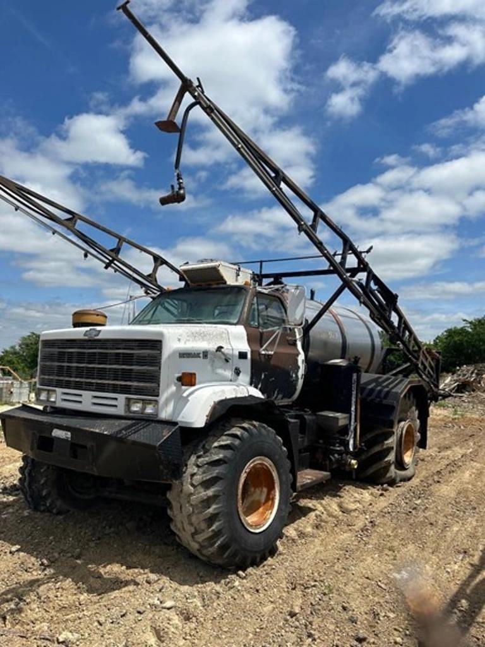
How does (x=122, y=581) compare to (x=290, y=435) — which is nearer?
(x=122, y=581)

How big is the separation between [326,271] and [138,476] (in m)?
4.45

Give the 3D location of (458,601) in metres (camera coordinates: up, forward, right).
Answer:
(-2.15, 4.29, 1.67)

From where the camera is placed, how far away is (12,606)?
4.11m

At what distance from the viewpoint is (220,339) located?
549 centimetres

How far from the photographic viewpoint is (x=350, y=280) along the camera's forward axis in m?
7.38

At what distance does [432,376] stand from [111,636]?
7.90m

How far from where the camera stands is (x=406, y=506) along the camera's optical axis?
6.89 m

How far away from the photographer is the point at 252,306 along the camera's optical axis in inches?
245

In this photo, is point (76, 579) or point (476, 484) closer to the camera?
point (76, 579)

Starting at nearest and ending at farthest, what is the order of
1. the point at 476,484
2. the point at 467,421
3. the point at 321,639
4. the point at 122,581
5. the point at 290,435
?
the point at 321,639 < the point at 122,581 < the point at 290,435 < the point at 476,484 < the point at 467,421

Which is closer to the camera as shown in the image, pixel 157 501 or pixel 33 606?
pixel 33 606

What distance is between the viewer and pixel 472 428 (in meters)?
14.5

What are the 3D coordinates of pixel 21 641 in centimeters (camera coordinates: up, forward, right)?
(-208, 364, -145)

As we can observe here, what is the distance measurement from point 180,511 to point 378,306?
4.91m

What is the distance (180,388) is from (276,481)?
4.36 feet

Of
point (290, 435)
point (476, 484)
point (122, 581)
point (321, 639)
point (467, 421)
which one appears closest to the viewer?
point (321, 639)

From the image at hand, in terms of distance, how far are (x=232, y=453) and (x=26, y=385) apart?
55.4 feet

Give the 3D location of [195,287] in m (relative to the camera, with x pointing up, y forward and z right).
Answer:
(0.44, 6.69, -0.57)

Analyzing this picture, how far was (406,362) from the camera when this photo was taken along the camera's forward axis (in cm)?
977

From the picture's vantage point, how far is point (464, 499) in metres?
7.12

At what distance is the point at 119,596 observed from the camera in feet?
13.9

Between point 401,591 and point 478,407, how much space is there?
55.7 ft
